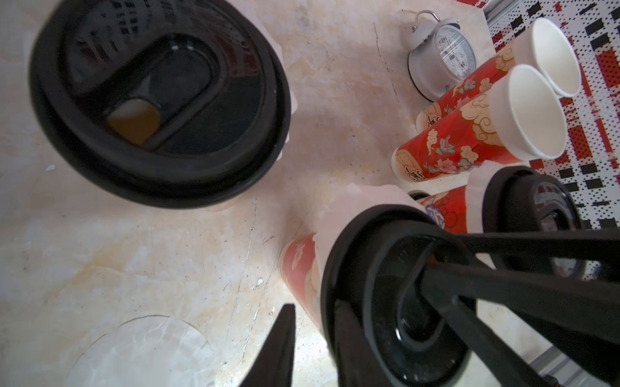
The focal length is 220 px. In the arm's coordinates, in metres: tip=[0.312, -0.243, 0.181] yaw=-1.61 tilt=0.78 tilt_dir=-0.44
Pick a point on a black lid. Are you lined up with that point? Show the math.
Black lid: pixel (184, 57)
Spot straight below the gripper: (313, 314)
Error right in the picture ≈ -0.058 m
Error up in the picture ≈ 0.090 m
Picture right, in the arm's axes = (cos(yaw), sin(yaw)) = (cos(-1.61), sin(-1.61)) = (-0.039, -0.999)
Picture up, in the arm's axes = (-sin(yaw), cos(yaw)) = (0.999, -0.039)
Move = error right × picture right + error up × picture up = -0.058 × (-0.039, -0.999) + 0.090 × (0.999, -0.039) = (0.092, 0.054) m
Goal = tip + move = (0.312, -0.243) + (0.092, 0.054) = (0.404, -0.189) m
Distance to move = √(0.092² + 0.054²) = 0.107 m
Lined up (within 0.02 m)? 0.107 ≥ 0.02, so no
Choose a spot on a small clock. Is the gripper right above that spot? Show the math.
Small clock: pixel (442, 57)
Spot straight below the gripper: (313, 314)
Error right in the picture ≈ 0.280 m
Error up in the picture ≈ 0.321 m
Picture right, in the arm's axes = (cos(yaw), sin(yaw)) = (cos(-1.61), sin(-1.61)) = (-0.039, -0.999)
Picture up, in the arm's axes = (-sin(yaw), cos(yaw)) = (0.999, -0.039)
Move = error right × picture right + error up × picture up = 0.280 × (-0.039, -0.999) + 0.321 × (0.999, -0.039) = (0.310, -0.292) m
Goal = tip + move = (0.312, -0.243) + (0.310, -0.292) = (0.622, -0.535) m
Distance to move = √(0.310² + (-0.292)²) = 0.426 m
Lined up (within 0.02 m)? 0.426 ≥ 0.02, so no
